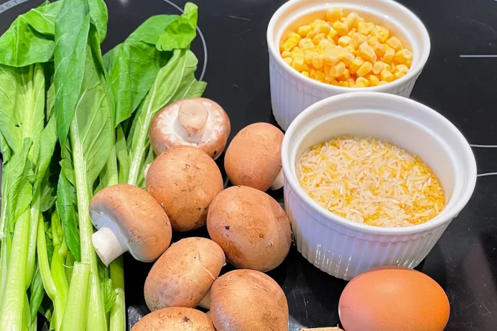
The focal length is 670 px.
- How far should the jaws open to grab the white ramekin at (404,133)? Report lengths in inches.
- Roughly 3.9 in.
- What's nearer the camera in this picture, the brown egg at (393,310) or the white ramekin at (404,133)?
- The brown egg.
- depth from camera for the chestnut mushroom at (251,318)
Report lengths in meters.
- Roughly 0.317 m.
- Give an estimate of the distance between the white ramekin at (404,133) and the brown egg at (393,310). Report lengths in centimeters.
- Roughly 11.3 cm.
